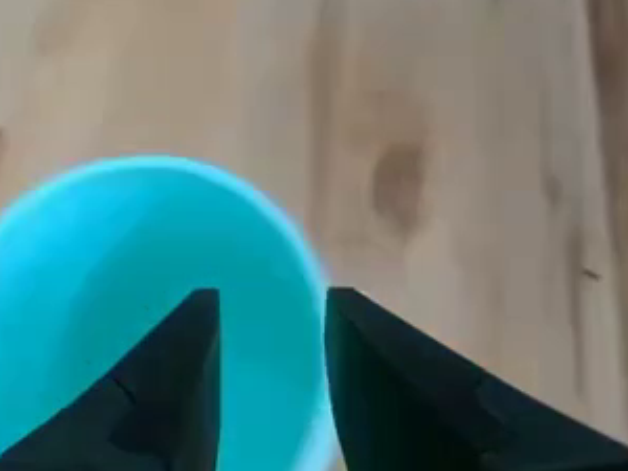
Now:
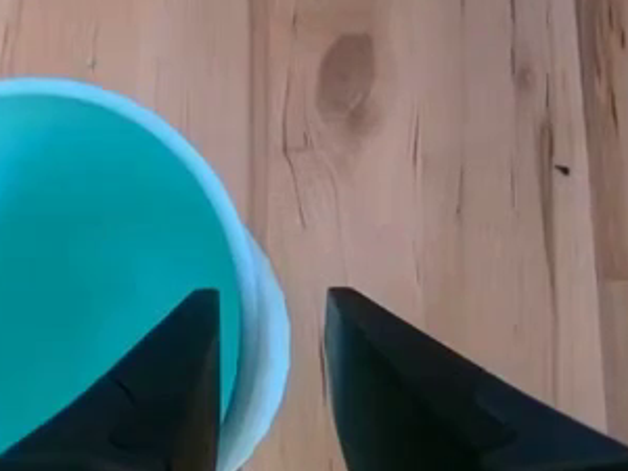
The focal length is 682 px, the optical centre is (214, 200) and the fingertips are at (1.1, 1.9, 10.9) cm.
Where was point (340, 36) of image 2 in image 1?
[392, 148]
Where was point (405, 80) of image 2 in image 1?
[448, 188]
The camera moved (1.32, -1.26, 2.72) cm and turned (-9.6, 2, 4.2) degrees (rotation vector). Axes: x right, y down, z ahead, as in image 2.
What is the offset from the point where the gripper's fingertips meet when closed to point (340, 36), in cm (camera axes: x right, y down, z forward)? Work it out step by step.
Same point in image 1: (392, 148)
Lens distortion: small
Without the rotation = (392, 148) rotated by (9.6, -2, -4.2) degrees = (363, 19)
Parallax in x = 363 - 340 = 23 px
Pixels from centre = 363 - 214 = 149 px
Depth = (focal length * move right - pixels from centre * move ahead) / parallax = (682 * 1.32 - 149 * 2.72) / 23 = (900.24 - 405.28) / 23 = 494.96 / 23 = 21.5 cm
Right of the camera = (x - centre x) * depth / focal length = (340 - 214) * 21.5 / 682 = 4.0 cm
Down from the camera = (y - centre y) * depth / focal length = (36 - 200) * 21.5 / 682 = -5.2 cm
Offset = (right, down, depth) - fingertips = (4.0, -5.2, 21.5) - (1.1, 1.9, 10.9) = (2.9, -7.1, 10.6) cm
Between the fingers? no
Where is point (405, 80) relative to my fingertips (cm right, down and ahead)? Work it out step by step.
Same point in image 1: (448, 188)
Lens distortion: small
Without the rotation = (448, 188) rotated by (9.6, -2, -4.2) degrees = (420, 57)
Parallax in y = 57 - 80 = -23 px
Pixels from centre = 57 - 200 = -143 px
Depth = (focal length * move down - pixels from centre * move ahead) / parallax = (682 * (-1.26) - (-143) * 2.72) / (-23) = (-859.32 - (-388.96)) / (-23) = -470.36 / (-23) = 20.5 cm
Right of the camera = (x - centre x) * depth / focal length = (405 - 214) * 20.5 / 682 = 5.7 cm
Down from the camera = (y - centre y) * depth / focal length = (80 - 200) * 20.5 / 682 = -3.6 cm
Offset = (right, down, depth) - fingertips = (5.7, -3.6, 20.5) - (1.1, 1.9, 10.9) = (4.6, -5.5, 9.6) cm
Between the fingers? no
